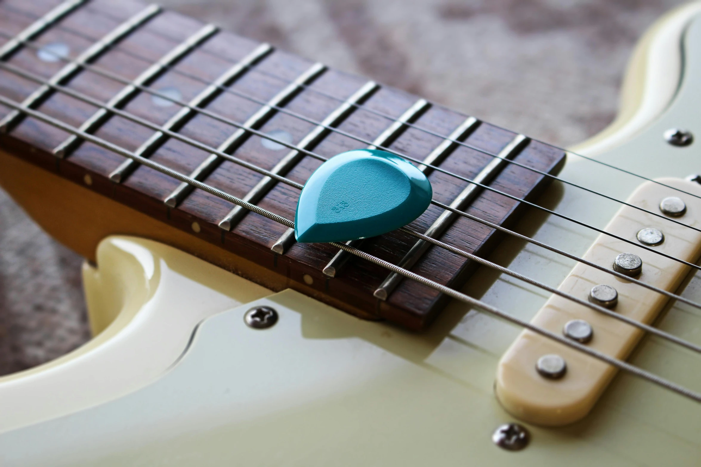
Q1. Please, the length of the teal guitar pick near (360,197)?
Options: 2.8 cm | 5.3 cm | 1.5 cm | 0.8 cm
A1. 2.8 cm

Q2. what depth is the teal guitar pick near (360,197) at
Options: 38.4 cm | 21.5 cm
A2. 21.5 cm

